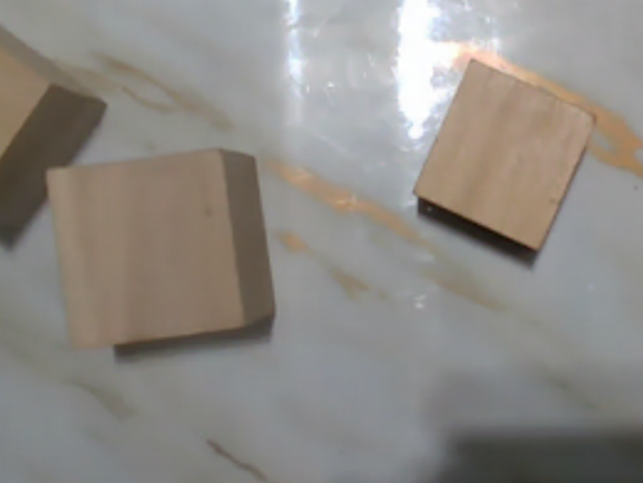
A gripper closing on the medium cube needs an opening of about 0.048 metres.
